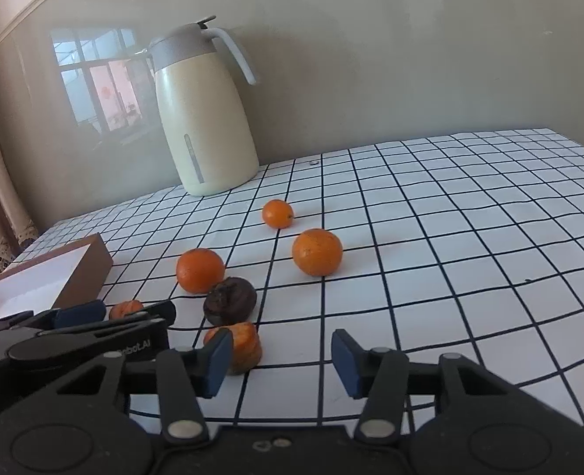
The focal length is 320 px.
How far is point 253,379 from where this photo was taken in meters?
0.184

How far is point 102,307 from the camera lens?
0.221 m

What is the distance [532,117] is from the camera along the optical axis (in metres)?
0.481

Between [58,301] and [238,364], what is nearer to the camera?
[238,364]

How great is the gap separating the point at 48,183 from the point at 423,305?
830mm

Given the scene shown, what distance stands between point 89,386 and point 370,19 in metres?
0.585

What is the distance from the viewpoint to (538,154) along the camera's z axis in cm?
37.8

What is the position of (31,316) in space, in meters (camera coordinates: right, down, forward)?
(-0.187, 0.053, 0.174)

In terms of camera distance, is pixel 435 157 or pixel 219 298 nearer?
pixel 219 298

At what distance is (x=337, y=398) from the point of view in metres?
0.160

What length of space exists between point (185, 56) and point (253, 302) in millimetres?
375

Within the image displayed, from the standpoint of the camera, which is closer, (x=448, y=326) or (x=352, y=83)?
(x=448, y=326)

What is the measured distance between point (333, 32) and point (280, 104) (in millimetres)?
159

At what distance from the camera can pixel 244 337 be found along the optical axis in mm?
187

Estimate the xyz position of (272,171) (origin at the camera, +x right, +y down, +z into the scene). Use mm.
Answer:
(-31, -109, 531)

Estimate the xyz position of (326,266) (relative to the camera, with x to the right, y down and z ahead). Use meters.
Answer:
(0.026, 0.022, 0.247)

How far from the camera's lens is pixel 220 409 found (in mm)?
168

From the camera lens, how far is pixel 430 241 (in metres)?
0.264

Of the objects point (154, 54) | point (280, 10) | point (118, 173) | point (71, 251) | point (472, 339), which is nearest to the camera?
point (472, 339)

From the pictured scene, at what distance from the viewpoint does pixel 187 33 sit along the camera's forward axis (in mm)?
389

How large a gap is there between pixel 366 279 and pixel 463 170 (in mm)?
243

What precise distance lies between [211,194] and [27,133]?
0.559m

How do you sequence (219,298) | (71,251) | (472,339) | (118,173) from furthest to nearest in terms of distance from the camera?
(118,173), (71,251), (219,298), (472,339)
